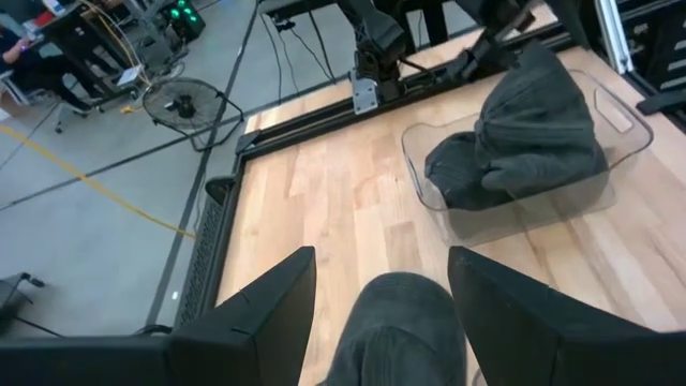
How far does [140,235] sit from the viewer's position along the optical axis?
237.5 cm

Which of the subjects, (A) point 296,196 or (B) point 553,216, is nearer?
(B) point 553,216

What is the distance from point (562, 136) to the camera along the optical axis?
37.6cm

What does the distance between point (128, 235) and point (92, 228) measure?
486 millimetres

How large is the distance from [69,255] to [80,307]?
63.8cm

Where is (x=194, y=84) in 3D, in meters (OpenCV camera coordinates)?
(-1.094, -0.814, 2.496)

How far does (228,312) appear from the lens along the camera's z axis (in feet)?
0.215

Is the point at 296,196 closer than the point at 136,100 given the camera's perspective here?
Yes

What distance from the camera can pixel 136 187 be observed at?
111.13 inches

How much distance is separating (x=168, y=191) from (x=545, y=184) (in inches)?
106.16

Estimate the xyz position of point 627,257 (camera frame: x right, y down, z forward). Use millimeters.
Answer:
(323, 70, 393)

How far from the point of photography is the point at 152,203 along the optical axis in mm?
2572

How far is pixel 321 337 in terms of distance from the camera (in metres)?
0.476

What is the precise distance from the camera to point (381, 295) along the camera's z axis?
0.437 meters

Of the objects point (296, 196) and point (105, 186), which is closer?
point (296, 196)

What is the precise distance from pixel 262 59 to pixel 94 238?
219.3cm

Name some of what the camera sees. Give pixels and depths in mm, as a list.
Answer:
- hat (398, 333): 392 mm

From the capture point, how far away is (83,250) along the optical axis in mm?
2535
